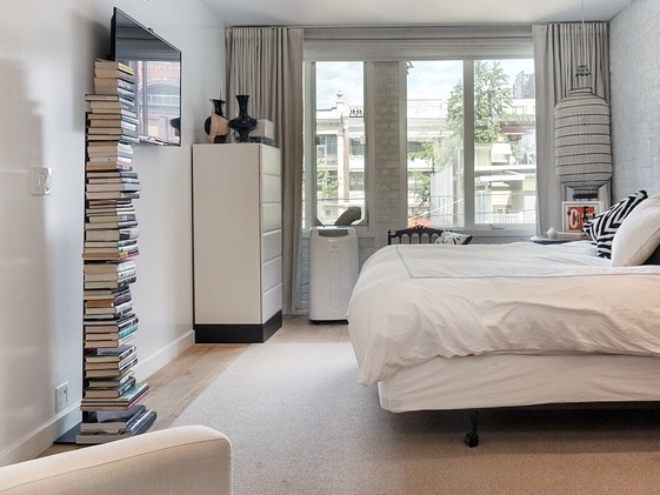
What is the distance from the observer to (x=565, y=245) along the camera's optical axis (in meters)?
4.87

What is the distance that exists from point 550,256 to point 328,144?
300 centimetres

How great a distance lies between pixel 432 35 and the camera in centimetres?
633

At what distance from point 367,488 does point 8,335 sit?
1450 mm

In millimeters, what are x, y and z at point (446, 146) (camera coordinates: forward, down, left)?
(6491, -898, -1035)

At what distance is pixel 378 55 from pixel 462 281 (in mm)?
3801

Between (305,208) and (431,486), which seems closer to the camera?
(431,486)

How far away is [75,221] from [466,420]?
2012mm

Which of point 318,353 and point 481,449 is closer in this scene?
point 481,449

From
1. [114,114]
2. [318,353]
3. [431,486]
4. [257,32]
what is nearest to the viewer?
[431,486]

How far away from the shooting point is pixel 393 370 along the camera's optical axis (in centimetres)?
302

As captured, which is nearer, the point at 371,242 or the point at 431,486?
the point at 431,486

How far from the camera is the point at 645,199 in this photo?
442 cm

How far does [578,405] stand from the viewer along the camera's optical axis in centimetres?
358

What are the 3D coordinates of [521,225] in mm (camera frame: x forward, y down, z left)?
(6474, -203, -1694)

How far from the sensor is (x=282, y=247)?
634 cm

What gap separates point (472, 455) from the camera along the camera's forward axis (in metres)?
2.98

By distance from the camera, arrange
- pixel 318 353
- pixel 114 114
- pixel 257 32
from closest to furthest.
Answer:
pixel 114 114, pixel 318 353, pixel 257 32

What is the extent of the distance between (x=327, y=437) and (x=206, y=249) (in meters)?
2.51

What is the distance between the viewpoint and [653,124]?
5.10 metres

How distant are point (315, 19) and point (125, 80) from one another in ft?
9.25

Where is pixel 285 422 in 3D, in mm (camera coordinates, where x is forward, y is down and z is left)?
(3469, 782, 192)

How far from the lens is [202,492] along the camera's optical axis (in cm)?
133
